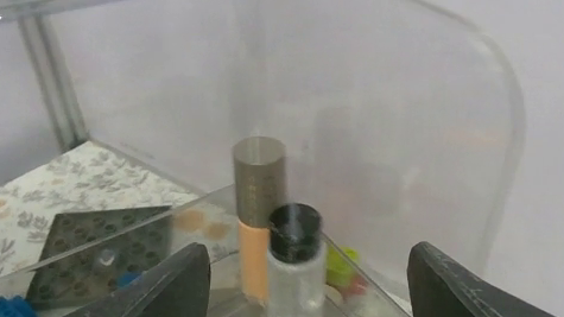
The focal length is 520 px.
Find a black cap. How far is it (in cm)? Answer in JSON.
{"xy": [296, 220], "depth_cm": 28.9}
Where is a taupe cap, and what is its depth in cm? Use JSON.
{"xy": [258, 152], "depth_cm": 29.4}
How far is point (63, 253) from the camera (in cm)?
52.9
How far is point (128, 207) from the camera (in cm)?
60.6
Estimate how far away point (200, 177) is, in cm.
63.1
